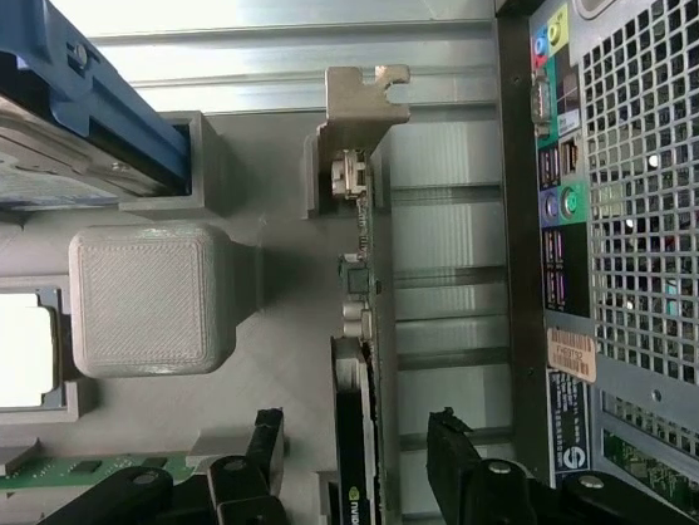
Q: the depth at the spot at pixel column 653, row 381?
A: 15.6 centimetres.
Q: Would the spot at pixel column 23, row 266 be farther from the viewpoint than the spot at pixel column 97, row 70? True or false?
A: True.
Q: the camera and the spot at pixel column 220, row 86 more than 10 centimetres apart? True or false?
A: True.
